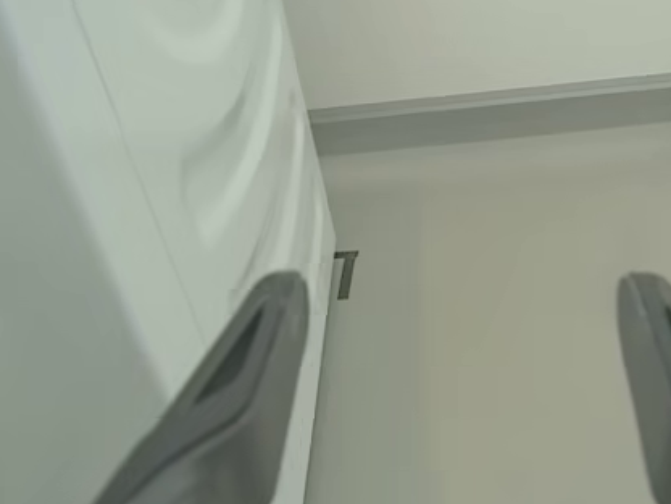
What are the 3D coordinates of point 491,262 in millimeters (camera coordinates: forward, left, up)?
(853, -169, -12)

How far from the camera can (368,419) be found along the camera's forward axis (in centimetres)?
69.8

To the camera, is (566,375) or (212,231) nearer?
(212,231)

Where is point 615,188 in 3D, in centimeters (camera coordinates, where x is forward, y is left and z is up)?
(92.4, -33.4, 7.7)

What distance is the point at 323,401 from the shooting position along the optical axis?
2.392 feet

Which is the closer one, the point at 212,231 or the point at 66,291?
the point at 66,291

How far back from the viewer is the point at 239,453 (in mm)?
84

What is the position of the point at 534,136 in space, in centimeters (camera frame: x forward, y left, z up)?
(106.3, -26.9, 15.7)

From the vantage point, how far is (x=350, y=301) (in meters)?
0.847

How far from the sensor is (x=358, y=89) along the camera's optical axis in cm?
99.4

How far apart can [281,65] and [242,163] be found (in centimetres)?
20.1

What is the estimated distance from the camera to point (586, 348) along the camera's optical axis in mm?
711

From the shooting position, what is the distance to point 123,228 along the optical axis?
1.189 ft

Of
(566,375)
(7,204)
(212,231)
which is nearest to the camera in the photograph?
(7,204)

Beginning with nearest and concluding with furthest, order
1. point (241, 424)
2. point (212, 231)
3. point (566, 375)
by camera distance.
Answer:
point (241, 424) < point (212, 231) < point (566, 375)

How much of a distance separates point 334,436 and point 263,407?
24.31 inches

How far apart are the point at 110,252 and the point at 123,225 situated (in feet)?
0.064

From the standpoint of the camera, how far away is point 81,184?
1.080ft

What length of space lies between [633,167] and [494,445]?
0.472m

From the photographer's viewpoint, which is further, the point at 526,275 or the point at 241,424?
the point at 526,275

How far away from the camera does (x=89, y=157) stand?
0.339 metres

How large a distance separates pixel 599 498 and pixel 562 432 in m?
0.071

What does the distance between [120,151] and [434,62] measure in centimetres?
65.8
